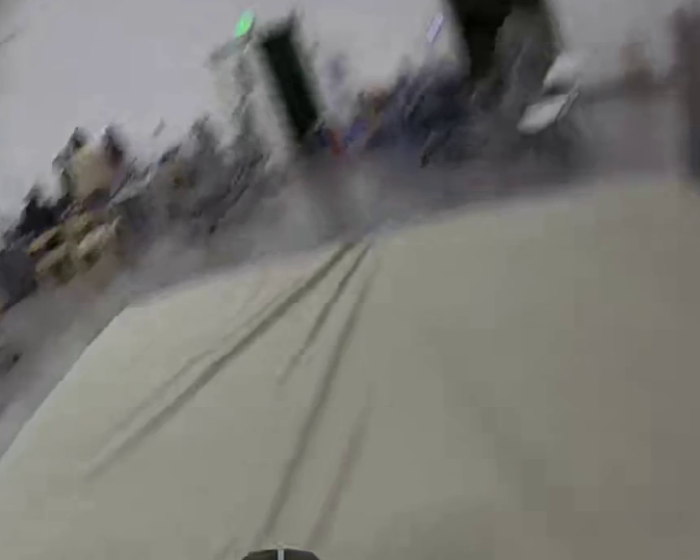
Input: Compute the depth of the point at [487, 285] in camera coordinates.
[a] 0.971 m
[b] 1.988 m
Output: a
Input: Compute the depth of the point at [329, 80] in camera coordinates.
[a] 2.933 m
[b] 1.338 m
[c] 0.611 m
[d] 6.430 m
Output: d
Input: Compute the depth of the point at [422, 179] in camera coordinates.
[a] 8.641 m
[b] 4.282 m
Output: b
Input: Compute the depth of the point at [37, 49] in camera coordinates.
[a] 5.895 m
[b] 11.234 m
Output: a
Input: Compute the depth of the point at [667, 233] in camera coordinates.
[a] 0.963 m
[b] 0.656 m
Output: a
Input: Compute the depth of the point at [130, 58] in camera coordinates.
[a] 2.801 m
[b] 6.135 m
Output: b
